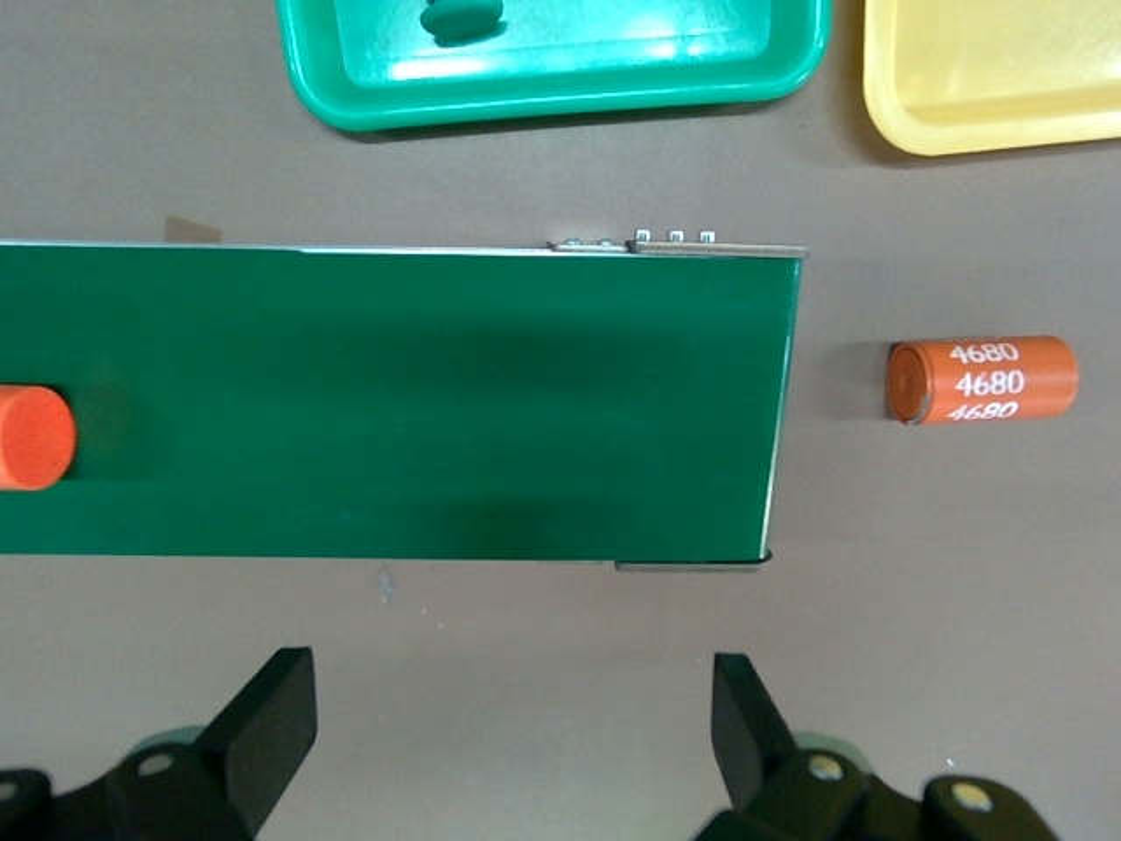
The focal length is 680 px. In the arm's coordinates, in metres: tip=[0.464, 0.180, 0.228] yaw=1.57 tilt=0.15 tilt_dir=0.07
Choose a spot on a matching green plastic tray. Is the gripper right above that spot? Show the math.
Matching green plastic tray: pixel (368, 69)
Going straight down, the gripper lands at: (534, 458)
Gap right in the picture ~ -0.079 m
Gap up in the picture ~ 0.183 m
Picture right, in the arm's axes = (cos(yaw), sin(yaw)) = (cos(1.57), sin(1.57)) = (0.001, 1.000)
Picture up, in the arm's axes = (-sin(yaw), cos(yaw)) = (-1.000, 0.001)
Move = gap right * picture right + gap up * picture up = -0.079 * (0.001, 1.000) + 0.183 * (-1.000, 0.001) = (-0.183, -0.079) m
New position = tip + move = (0.464, 0.180) + (-0.183, -0.079) = (0.281, 0.101) m
Length of the move = sqrt((-0.183)**2 + (-0.079)**2) = 0.199 m
Lined up (within 0.02 m)? 0.199 >= 0.02, so no
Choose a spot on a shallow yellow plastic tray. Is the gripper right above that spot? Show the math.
Shallow yellow plastic tray: pixel (964, 74)
Going straight down, the gripper lands at: (534, 458)
Gap right in the picture ~ 0.219 m
Gap up in the picture ~ 0.179 m
Picture right, in the arm's axes = (cos(yaw), sin(yaw)) = (cos(1.57), sin(1.57)) = (0.001, 1.000)
Picture up, in the arm's axes = (-sin(yaw), cos(yaw)) = (-1.000, 0.001)
Move = gap right * picture right + gap up * picture up = 0.219 * (0.001, 1.000) + 0.179 * (-1.000, 0.001) = (-0.179, 0.219) m
New position = tip + move = (0.464, 0.180) + (-0.179, 0.219) = (0.285, 0.399) m
Length of the move = sqrt((-0.179)**2 + 0.219**2) = 0.283 m
Lined up (within 0.02 m)? 0.283 >= 0.02, so no
